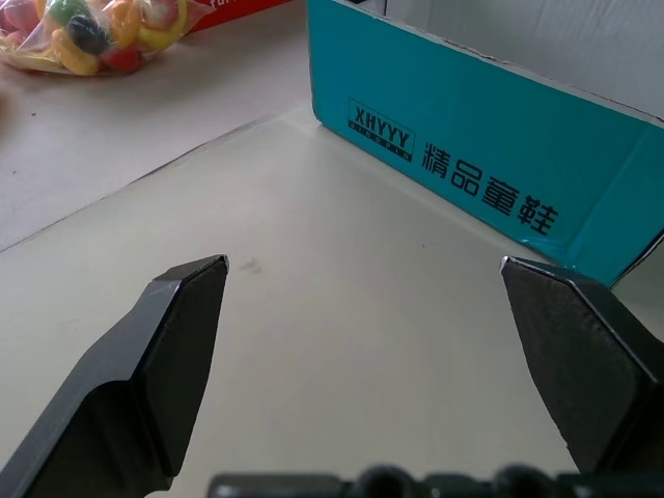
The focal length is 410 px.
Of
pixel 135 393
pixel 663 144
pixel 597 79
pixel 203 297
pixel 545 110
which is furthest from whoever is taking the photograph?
pixel 597 79

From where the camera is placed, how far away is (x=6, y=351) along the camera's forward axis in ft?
0.601

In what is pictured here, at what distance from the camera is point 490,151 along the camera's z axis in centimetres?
20.2

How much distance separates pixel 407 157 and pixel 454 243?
63mm

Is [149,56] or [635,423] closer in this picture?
[635,423]

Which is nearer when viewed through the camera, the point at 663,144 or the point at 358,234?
the point at 663,144

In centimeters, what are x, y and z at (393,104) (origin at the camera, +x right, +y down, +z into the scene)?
(3.4, -8.2, 22.9)

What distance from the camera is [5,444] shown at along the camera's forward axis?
0.157 metres

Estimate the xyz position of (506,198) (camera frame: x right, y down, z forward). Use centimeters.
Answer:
(9.1, -2.7, 21.1)

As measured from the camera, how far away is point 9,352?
0.600ft

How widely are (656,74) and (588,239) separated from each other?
0.391 feet

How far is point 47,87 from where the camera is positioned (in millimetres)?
319

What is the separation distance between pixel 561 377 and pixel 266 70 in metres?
0.318

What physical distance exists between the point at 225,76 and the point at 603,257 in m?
0.288

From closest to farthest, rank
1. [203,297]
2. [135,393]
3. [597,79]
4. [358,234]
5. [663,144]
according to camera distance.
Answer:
[135,393] < [203,297] < [663,144] < [358,234] < [597,79]

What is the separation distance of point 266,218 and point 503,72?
137 mm

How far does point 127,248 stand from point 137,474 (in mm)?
176

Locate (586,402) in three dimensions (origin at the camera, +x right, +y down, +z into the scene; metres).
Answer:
(0.044, 0.027, 0.071)

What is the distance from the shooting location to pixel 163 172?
0.836 ft

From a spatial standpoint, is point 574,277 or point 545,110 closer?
point 574,277

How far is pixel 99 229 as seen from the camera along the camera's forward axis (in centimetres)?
22.8

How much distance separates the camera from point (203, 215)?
0.759 feet

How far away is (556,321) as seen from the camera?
8.0cm
